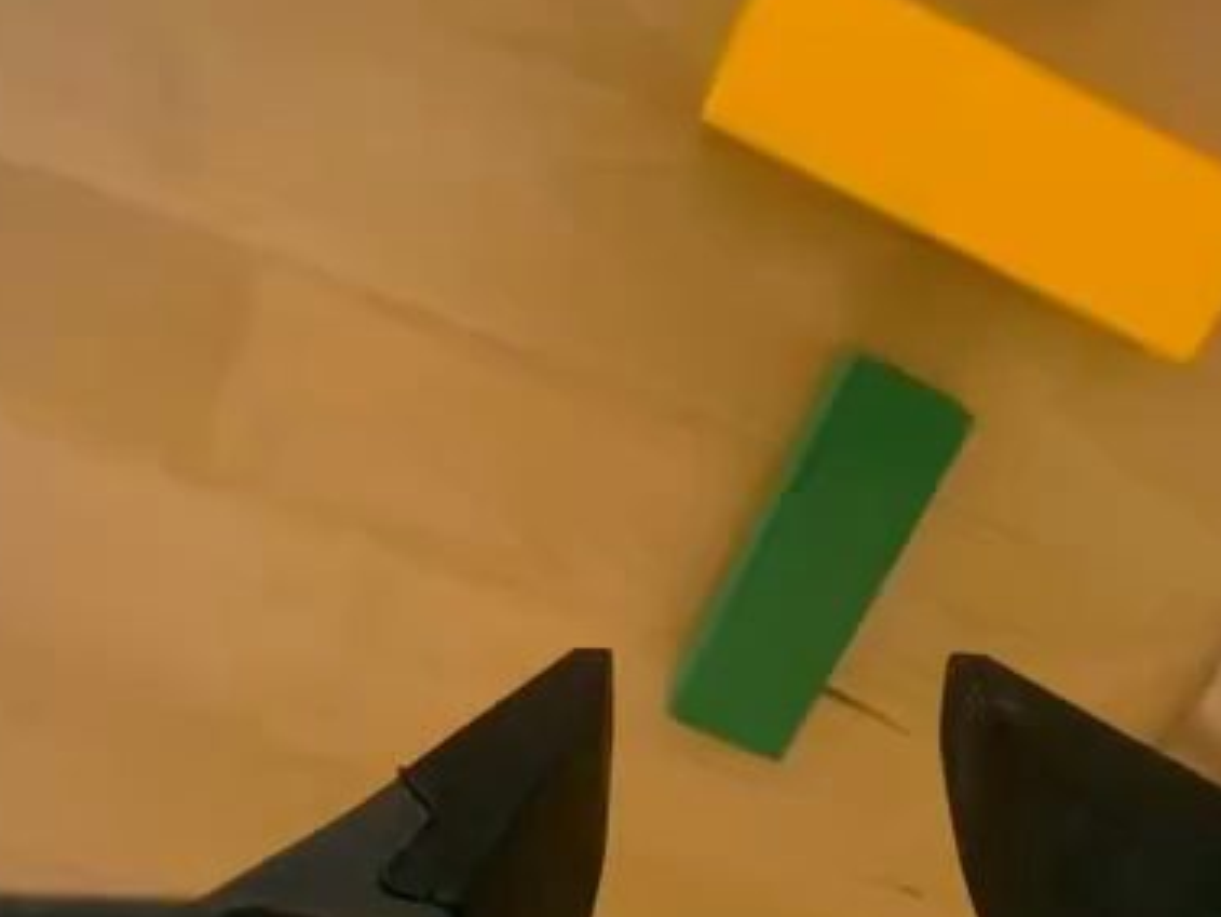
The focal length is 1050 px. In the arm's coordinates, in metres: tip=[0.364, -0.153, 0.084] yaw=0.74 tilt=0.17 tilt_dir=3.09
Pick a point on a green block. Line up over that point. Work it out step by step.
Green block: pixel (821, 552)
Where the gripper would land: (800, 503)
Offset right in the picture ~ 0.005 m
Offset up in the picture ~ -0.010 m
Picture right, in the arm's axes = (cos(yaw), sin(yaw)) = (cos(0.74), sin(0.74)) = (0.738, 0.674)
Picture up, in the arm's axes = (-sin(yaw), cos(yaw)) = (-0.674, 0.738)
Move = offset right * picture right + offset up * picture up = 0.005 * (0.738, 0.674) + (-0.010) * (-0.674, 0.738) = (0.010, -0.004) m
Goal = tip + move = (0.364, -0.153) + (0.010, -0.004) = (0.374, -0.157) m
Length of the move = sqrt(0.010**2 + (-0.004)**2) = 0.011 m
Lined up before the move (within 0.02 m)? 0.011 < 0.02, so yes
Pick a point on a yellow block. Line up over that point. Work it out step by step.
Yellow block: pixel (992, 144)
Where the gripper would land: (800, 503)
Offset right in the picture ~ 0.032 m
Offset up in the picture ~ 0.065 m
Picture right, in the arm's axes = (cos(yaw), sin(yaw)) = (cos(0.74), sin(0.74)) = (0.738, 0.674)
Picture up, in the arm's axes = (-sin(yaw), cos(yaw)) = (-0.674, 0.738)
Move = offset right * picture right + offset up * picture up = 0.032 * (0.738, 0.674) + 0.065 * (-0.674, 0.738) = (-0.020, 0.070) m
Goal = tip + move = (0.364, -0.153) + (-0.020, 0.070) = (0.344, -0.083) m
Length of the move = sqrt((-0.020)**2 + 0.070**2) = 0.073 m
Lined up before the move (within 0.02 m)? 0.073 >= 0.02, so no
